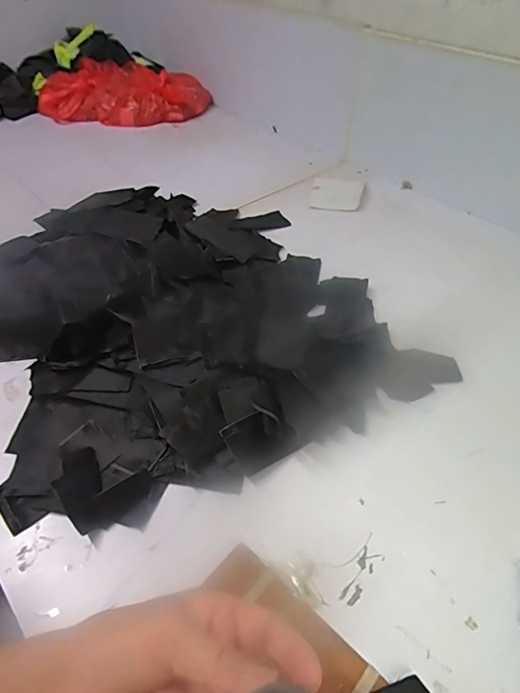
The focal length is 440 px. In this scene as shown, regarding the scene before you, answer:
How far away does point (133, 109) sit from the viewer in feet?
3.708

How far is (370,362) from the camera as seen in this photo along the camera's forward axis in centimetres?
52.6

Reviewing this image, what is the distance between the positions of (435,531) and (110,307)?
1.435ft

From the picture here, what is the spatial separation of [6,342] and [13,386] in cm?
6.8

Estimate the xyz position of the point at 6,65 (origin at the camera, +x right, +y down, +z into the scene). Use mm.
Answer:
(-697, -773, 1216)

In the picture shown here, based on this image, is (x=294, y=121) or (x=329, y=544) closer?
(x=329, y=544)

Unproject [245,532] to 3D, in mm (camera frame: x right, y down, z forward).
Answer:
(-13, 173, 411)

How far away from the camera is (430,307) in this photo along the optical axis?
642mm

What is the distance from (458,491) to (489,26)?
74.0 centimetres

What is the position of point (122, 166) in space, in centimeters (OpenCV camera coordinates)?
(-38.0, -49.6, 122.0)

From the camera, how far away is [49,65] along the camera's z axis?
1316 millimetres

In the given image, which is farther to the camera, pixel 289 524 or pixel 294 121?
pixel 294 121

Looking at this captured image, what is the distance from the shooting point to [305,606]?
1.182 ft

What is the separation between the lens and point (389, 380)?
514 millimetres

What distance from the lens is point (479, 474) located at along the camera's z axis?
1.483 ft

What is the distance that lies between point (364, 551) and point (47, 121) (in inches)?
52.37

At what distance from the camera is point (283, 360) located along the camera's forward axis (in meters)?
0.488

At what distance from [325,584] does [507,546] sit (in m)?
0.171

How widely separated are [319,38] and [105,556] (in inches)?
41.45

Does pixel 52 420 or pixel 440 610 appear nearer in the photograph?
pixel 440 610

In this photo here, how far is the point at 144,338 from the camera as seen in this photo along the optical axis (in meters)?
0.493

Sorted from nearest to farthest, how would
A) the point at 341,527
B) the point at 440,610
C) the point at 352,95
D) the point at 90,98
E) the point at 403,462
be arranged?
the point at 440,610, the point at 341,527, the point at 403,462, the point at 352,95, the point at 90,98

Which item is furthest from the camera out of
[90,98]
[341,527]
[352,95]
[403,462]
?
[90,98]
